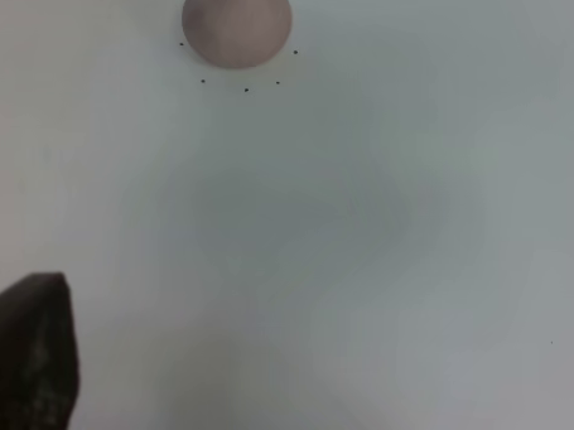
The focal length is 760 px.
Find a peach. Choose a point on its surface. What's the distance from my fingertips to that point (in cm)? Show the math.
Where the fingertips would meet: at (363, 327), depth ~ 12.0 cm
Peach: at (236, 14), depth ~ 46.0 cm
Ahead = object depth - fingertip depth = 46.0 - 12.0 = 34.0 cm
Right of the fingertips ~ -6.4 cm
Down from the fingertips ~ -10.2 cm
Straight-line distance = sqrt(ahead**2 + right**2 + down**2) = sqrt(34.0**2 + (-6.4)**2 + (-10.2)**2) = 36.1 cm
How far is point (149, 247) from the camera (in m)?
0.416
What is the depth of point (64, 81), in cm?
49.7
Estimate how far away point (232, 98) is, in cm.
48.7
